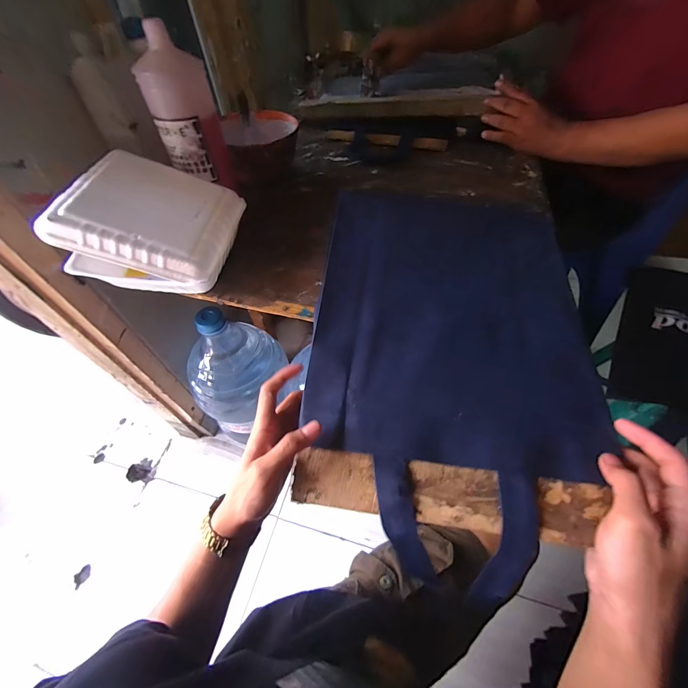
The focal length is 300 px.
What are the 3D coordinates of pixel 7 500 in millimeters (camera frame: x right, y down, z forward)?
(-969, 450, 867)

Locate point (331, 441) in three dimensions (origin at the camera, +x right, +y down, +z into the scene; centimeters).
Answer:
(-1.2, 9.6, 29.4)

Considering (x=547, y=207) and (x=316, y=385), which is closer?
(x=316, y=385)

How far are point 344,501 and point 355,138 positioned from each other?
0.77 m

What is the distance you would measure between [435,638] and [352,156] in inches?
35.84

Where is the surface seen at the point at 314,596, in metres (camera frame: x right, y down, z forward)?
(-0.041, 0.349, 0.416)

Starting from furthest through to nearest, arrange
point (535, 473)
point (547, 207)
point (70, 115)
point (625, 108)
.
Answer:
1. point (625, 108)
2. point (547, 207)
3. point (70, 115)
4. point (535, 473)

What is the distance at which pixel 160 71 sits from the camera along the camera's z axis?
0.35 m

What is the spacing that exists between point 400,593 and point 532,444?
373mm

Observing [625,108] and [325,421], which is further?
[625,108]

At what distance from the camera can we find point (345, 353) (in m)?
0.34

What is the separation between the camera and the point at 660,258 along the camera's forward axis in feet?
4.94

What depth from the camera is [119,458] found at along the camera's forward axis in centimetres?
94.4

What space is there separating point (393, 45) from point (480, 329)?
85.6 centimetres

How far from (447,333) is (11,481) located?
1305mm

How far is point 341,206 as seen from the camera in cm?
42.5

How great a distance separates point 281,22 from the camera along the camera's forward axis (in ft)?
2.93

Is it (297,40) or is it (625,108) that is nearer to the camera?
(625,108)

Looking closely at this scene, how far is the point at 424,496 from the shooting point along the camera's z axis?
0.27 meters

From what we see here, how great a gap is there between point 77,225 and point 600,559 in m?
0.55

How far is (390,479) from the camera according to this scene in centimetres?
26.8

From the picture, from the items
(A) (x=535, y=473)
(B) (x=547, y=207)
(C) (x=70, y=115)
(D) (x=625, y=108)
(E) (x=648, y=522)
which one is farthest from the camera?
(D) (x=625, y=108)

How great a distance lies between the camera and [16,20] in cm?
39.5
